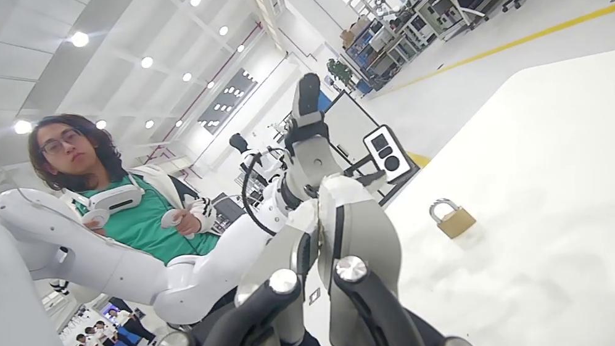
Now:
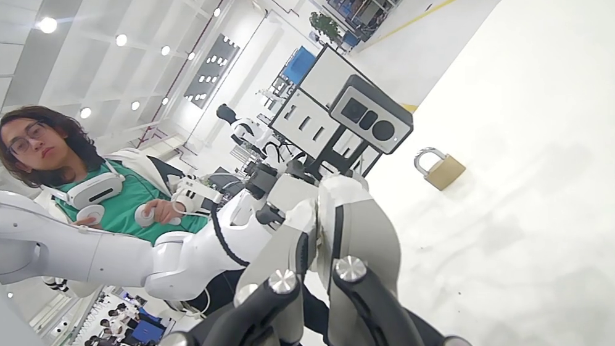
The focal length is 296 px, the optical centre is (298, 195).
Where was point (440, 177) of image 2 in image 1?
[452, 226]
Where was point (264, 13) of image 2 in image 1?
[284, 54]
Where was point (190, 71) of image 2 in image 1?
[207, 99]
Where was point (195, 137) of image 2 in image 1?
[202, 161]
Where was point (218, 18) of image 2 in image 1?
[241, 54]
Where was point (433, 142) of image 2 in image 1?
[448, 195]
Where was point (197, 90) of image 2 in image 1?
[210, 117]
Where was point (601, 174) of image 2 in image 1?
[599, 236]
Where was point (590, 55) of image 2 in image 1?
[592, 132]
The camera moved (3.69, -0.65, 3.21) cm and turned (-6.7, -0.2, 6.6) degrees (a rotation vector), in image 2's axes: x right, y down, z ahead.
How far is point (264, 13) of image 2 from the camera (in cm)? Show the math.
Match in image 1: (284, 54)
Lens distortion: small
Corrected for the turn = (284, 54) rotated by (6.7, 0.2, -6.6) degrees = (265, 12)
Disparity in x = 265 − 264 = 1 px, too small to triangulate
Depth ≈ 596.4 cm
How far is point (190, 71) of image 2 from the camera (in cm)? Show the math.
Match in image 1: (207, 99)
Lens distortion: small
Corrected for the turn = (207, 99) rotated by (6.7, 0.2, -6.6) degrees = (191, 71)
Disparity in x = 191 − 190 = 1 px, too small to triangulate
Depth ≈ 629.9 cm
